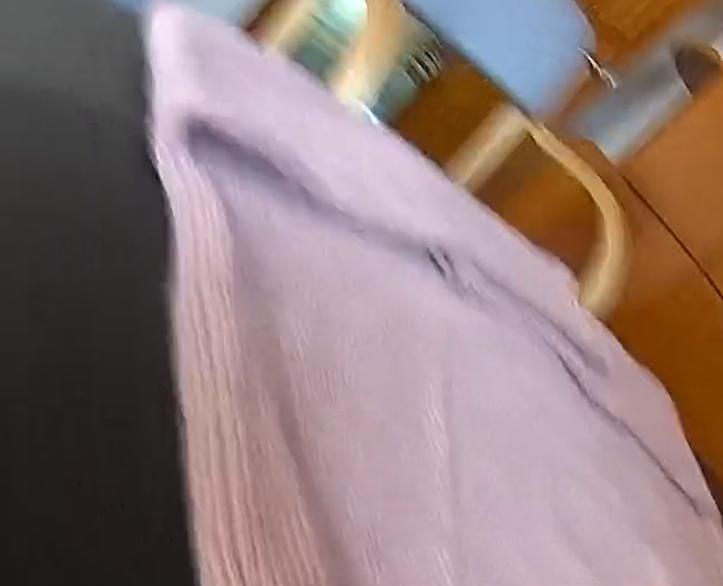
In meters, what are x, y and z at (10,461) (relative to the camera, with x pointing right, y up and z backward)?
(-0.071, -0.032, -0.123)

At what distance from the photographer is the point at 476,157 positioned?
1.28 meters

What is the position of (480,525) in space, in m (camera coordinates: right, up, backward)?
(0.043, -0.079, -0.227)

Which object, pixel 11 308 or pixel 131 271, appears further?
pixel 131 271

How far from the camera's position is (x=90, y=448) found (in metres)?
0.14

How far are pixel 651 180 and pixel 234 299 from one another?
1648 mm

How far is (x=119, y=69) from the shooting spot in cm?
31.4

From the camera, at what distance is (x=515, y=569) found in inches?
8.77

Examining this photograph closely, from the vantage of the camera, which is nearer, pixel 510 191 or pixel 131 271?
pixel 131 271

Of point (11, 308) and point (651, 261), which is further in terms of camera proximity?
point (651, 261)

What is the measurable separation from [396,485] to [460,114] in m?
2.76

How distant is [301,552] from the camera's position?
0.15 meters

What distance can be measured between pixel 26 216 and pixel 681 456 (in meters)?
0.55

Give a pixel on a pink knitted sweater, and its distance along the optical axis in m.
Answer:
[443,473], 0.232 m

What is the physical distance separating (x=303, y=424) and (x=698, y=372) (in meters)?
1.38

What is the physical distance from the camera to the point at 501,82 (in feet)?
3.82

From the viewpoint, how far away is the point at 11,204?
0.600 ft

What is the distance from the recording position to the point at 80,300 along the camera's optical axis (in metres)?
0.17
